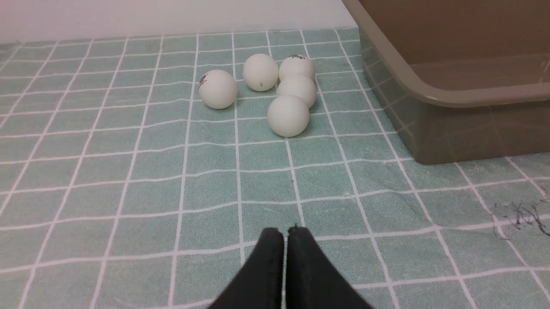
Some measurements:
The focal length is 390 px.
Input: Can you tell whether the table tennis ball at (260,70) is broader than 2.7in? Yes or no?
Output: no
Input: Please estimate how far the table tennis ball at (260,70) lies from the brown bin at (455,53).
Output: about 9.5in
